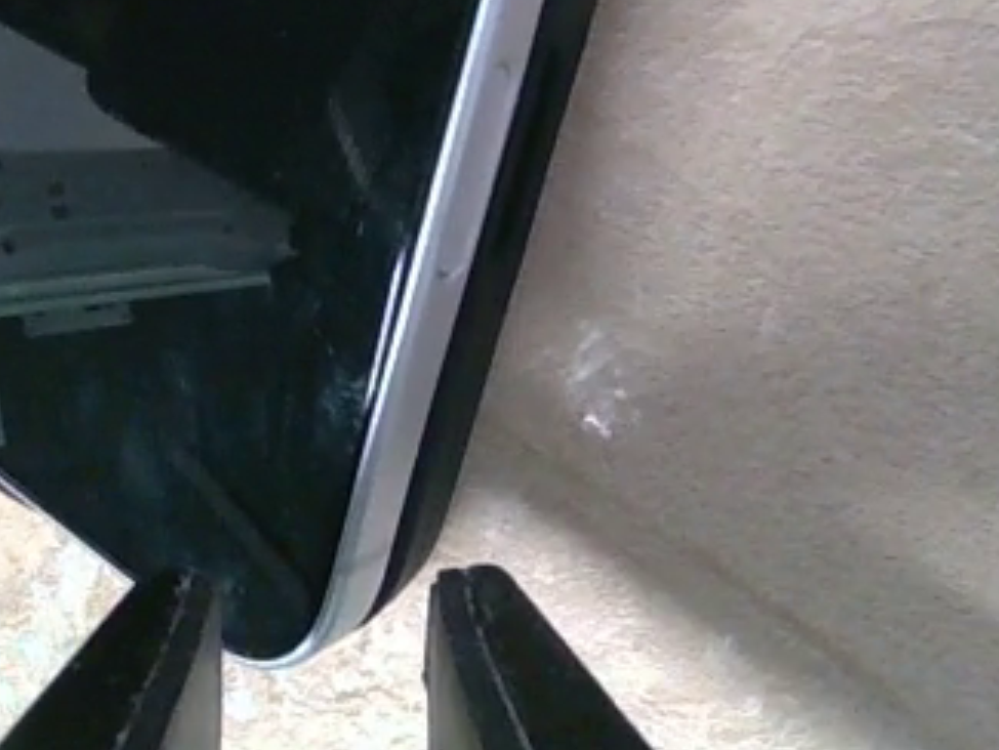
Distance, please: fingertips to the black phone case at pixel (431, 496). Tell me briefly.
The black phone case at pixel (431, 496) sits 0.9 in from the gripper's fingertips.

